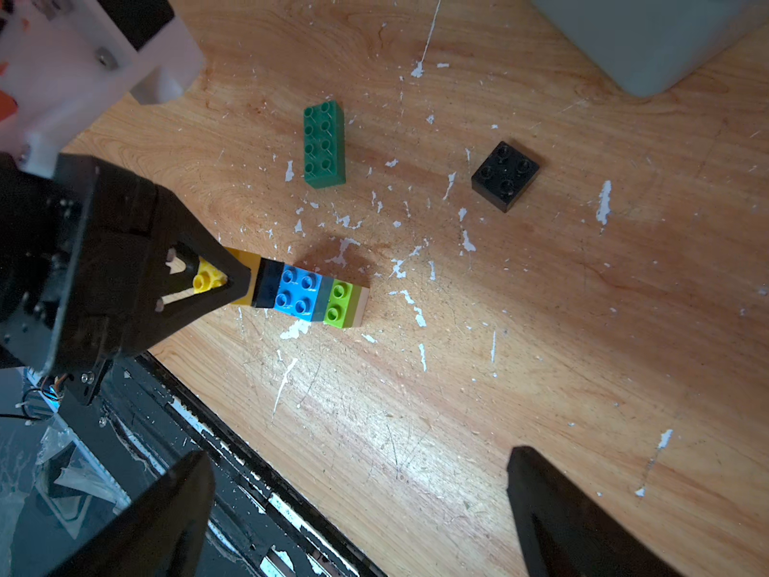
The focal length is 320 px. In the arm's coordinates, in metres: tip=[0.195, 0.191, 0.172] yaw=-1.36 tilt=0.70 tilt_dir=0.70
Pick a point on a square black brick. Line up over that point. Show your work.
Square black brick: at (508, 169)
Spot straight below the gripper: (438, 384)
Error right in the picture ≈ 0.053 m
Error up in the picture ≈ 0.140 m
Picture right, in the arm's axes = (cos(yaw), sin(yaw)) = (cos(-1.36), sin(-1.36)) = (0.209, -0.978)
Picture up, in the arm's axes = (-sin(yaw), cos(yaw)) = (0.978, 0.209)
Move = error right × picture right + error up × picture up = 0.053 × (0.209, -0.978) + 0.140 × (0.978, 0.209) = (0.148, -0.023) m
Target = tip + move = (0.195, 0.191) + (0.148, -0.023) = (0.343, 0.168) m
Distance to move = √(0.148² + (-0.023)²) = 0.150 m
Lined up to begin with (within 0.02 m)? 0.150 ≥ 0.02, so no
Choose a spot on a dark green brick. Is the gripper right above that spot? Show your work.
Dark green brick: at (326, 167)
Spot straight below the gripper: (438, 384)
Error right in the picture ≈ -0.086 m
Error up in the picture ≈ 0.165 m
Picture right, in the arm's axes = (cos(yaw), sin(yaw)) = (cos(-1.36), sin(-1.36)) = (0.209, -0.978)
Picture up, in the arm's axes = (-sin(yaw), cos(yaw)) = (0.978, 0.209)
Move = error right × picture right + error up × picture up = -0.086 × (0.209, -0.978) + 0.165 × (0.978, 0.209) = (0.143, 0.119) m
Target = tip + move = (0.195, 0.191) + (0.143, 0.119) = (0.338, 0.310) m
Distance to move = √(0.143² + 0.119²) = 0.186 m
Lined up (within 0.02 m)? 0.186 ≥ 0.02, so no
